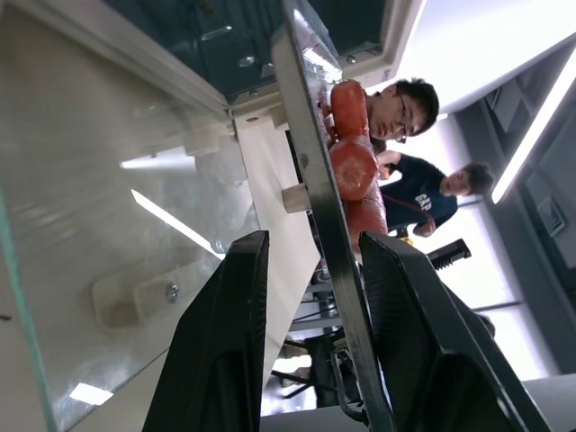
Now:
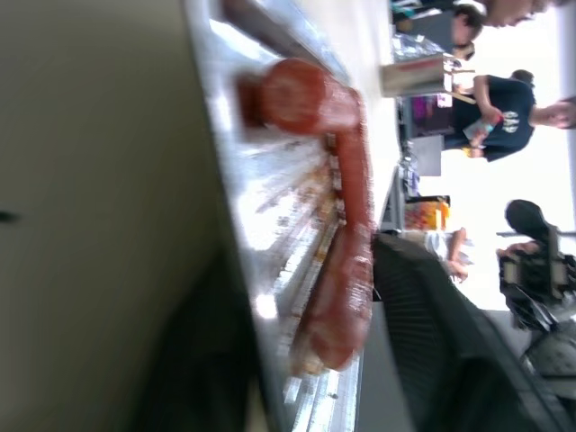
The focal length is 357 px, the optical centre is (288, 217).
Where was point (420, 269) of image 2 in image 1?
on the gripper
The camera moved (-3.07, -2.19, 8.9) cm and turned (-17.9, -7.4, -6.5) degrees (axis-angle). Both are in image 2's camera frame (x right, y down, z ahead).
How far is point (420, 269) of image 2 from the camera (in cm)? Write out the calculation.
In image 1: it moves with the camera, so can't triangulate
Depth ≈ 8.2 cm
